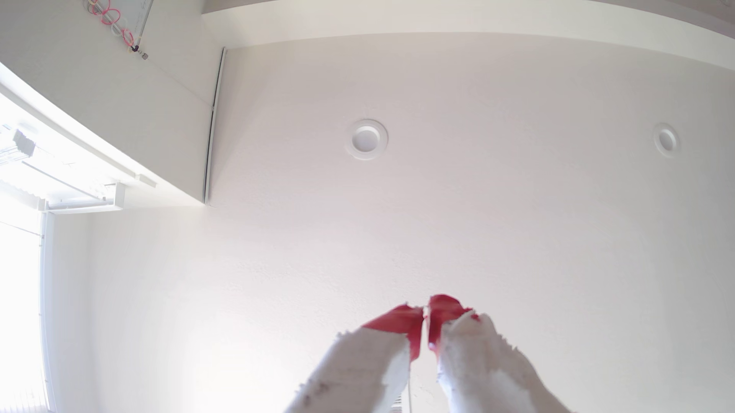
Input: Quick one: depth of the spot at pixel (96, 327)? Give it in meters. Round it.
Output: 1.8 m.
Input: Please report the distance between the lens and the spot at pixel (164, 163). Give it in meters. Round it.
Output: 1.5 m.
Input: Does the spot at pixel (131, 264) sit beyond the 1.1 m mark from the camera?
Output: Yes.
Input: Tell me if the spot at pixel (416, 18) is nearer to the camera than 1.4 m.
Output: No.
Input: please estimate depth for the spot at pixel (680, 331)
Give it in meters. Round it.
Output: 1.6 m.
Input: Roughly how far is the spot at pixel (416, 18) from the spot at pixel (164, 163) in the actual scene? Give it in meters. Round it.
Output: 1.2 m.
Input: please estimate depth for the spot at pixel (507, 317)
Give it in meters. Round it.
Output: 1.7 m.
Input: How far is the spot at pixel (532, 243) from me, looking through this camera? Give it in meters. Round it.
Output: 1.7 m.
